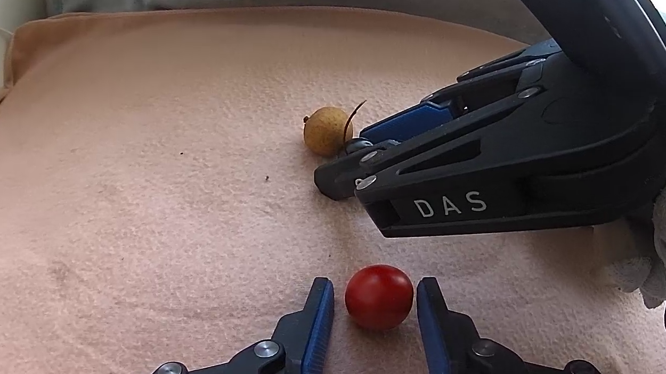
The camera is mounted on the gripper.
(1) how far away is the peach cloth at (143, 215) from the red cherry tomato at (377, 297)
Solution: Around 11.3 cm.
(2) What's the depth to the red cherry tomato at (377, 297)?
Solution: Around 10.9 cm.
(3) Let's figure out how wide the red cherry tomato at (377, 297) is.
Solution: Around 2.4 cm.
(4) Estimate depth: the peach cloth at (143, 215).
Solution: Around 12.4 cm.
